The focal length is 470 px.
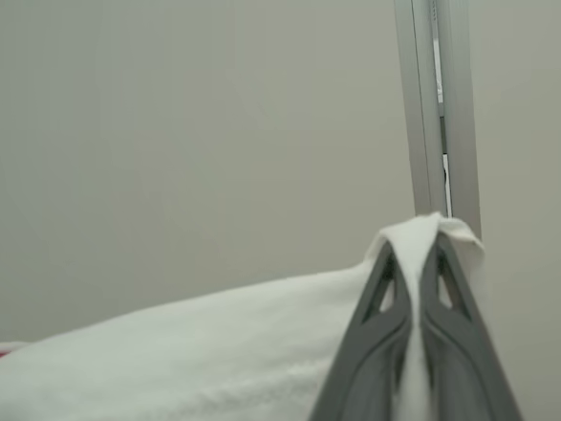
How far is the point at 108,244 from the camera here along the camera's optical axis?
2.344 ft

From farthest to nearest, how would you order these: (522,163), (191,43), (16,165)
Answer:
(16,165)
(191,43)
(522,163)

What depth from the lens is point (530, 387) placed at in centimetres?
49.8

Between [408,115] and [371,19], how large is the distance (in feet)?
0.356

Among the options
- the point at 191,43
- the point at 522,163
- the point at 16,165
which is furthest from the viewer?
the point at 16,165

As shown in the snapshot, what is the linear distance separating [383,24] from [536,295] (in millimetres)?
342

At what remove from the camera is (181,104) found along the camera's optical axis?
0.619m

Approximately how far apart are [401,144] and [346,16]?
15.0 centimetres

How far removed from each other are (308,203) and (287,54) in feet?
0.561

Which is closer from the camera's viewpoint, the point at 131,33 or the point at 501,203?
the point at 501,203

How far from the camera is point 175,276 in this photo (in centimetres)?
67.7

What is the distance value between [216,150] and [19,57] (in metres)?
0.296

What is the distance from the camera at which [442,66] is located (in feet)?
1.562

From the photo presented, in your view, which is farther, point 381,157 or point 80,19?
point 80,19

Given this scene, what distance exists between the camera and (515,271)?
0.484 metres

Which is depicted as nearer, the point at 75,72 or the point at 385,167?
the point at 385,167

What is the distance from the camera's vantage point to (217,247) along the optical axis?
639mm

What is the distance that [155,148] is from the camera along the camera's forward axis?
649 mm

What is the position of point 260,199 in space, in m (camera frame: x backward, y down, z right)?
(-0.598, -0.014, -0.022)

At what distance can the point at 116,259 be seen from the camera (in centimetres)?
71.5

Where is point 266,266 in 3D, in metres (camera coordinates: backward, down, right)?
(-0.613, 0.069, -0.016)

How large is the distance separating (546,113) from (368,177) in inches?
8.09

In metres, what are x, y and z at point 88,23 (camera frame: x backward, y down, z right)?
(-0.649, -0.229, -0.228)
